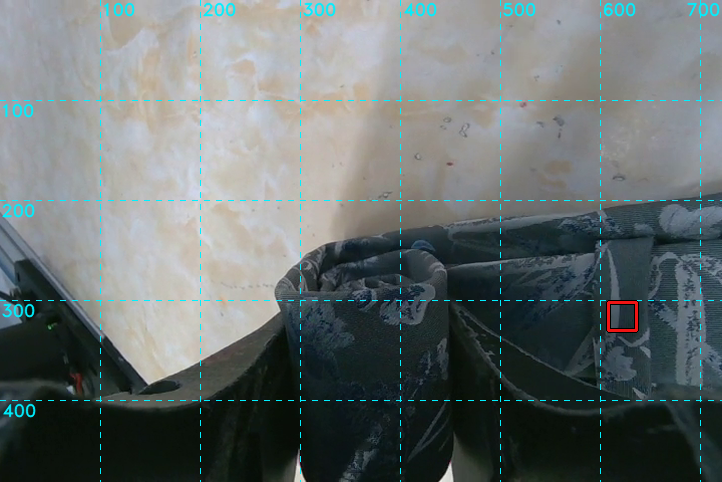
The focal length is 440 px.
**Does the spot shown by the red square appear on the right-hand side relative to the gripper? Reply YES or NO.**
YES

